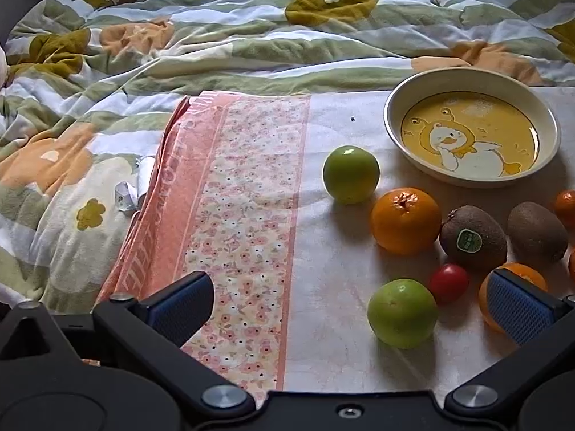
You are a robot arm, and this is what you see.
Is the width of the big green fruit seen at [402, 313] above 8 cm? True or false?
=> False.
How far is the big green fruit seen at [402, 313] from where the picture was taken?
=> About 29.5 cm.
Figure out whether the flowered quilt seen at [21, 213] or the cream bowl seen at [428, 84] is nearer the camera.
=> The cream bowl.
